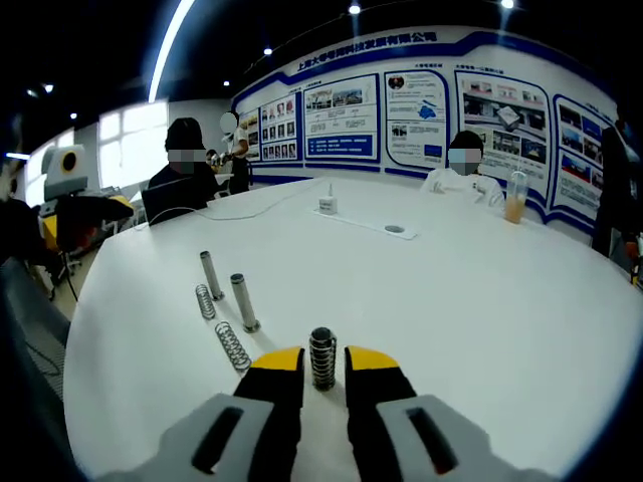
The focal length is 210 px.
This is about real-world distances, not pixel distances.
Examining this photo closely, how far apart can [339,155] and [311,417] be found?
267.5cm

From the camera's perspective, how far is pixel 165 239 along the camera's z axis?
1.292 feet

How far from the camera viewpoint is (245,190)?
2309mm

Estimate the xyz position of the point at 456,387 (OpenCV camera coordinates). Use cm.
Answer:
(10.0, 10.6, 11.1)

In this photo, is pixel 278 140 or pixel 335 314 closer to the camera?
pixel 335 314

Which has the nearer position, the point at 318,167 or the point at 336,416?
the point at 336,416

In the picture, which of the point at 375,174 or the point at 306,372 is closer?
the point at 306,372

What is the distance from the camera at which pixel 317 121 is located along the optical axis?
2442 mm

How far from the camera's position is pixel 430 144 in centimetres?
167.6

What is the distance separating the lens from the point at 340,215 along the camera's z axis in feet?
1.60

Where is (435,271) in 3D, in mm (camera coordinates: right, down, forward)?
(152, 32, 263)

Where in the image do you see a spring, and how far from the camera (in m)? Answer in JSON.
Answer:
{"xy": [323, 370], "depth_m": 0.113}

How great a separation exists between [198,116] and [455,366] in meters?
5.33

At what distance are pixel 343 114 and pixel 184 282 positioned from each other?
2565mm

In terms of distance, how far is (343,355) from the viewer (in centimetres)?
15.4

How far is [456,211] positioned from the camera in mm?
565

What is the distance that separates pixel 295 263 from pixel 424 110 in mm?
2100

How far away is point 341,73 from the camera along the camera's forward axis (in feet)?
6.31
